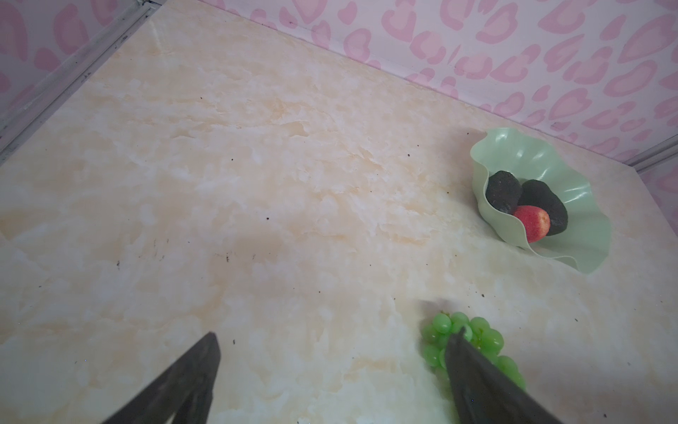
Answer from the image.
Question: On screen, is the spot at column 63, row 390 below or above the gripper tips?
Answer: below

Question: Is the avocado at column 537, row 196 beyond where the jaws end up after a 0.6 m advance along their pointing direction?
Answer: no

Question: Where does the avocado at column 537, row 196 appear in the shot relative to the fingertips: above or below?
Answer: above

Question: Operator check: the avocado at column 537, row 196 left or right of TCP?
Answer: right

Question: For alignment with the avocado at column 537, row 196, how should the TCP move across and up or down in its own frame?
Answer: 0.331 m to the right / 0.061 m down

